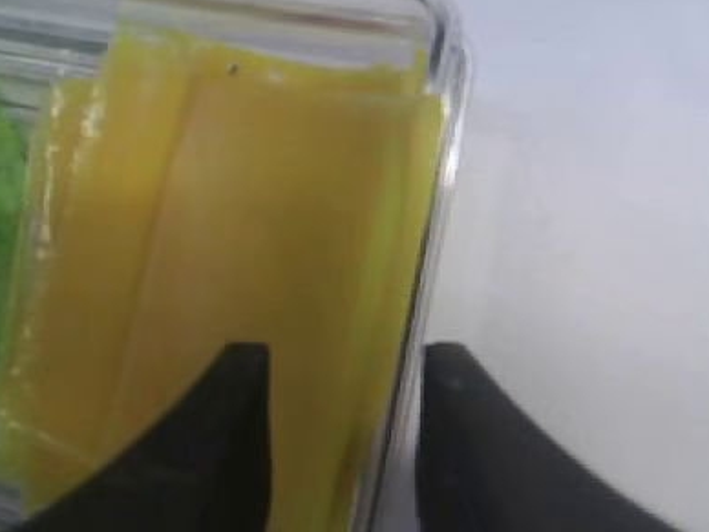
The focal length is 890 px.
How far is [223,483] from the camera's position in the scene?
0.086m

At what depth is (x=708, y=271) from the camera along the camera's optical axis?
0.187m

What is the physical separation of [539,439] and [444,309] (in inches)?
4.24

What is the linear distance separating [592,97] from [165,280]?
9.8 cm

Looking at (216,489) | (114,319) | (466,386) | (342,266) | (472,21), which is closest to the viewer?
(216,489)

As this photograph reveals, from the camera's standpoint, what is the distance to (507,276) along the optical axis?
0.643 feet

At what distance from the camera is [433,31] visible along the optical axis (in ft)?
0.650

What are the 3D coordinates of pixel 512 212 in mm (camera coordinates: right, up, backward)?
(35, 12, -196)

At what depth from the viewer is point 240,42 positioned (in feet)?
0.625

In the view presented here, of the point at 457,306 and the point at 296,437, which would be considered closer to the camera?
the point at 296,437

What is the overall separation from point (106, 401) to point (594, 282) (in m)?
0.104

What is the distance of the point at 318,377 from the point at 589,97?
8.9 cm

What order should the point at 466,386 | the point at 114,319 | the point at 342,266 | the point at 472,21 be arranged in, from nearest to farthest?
the point at 466,386 → the point at 342,266 → the point at 114,319 → the point at 472,21

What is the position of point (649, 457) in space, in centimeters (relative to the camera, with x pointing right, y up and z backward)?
(6.2, -4.0, -19.1)

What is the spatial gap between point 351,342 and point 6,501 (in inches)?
4.01

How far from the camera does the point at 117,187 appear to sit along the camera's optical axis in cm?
17.5

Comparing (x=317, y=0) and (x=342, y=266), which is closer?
(x=342, y=266)

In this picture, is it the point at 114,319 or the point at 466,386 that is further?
the point at 114,319

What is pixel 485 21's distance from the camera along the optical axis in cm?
19.6

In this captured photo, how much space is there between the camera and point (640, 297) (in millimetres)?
190

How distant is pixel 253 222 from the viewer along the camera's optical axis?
162mm

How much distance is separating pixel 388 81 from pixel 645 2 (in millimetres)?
72

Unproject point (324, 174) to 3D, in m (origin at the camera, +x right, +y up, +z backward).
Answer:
(-0.005, 0.016, -0.154)
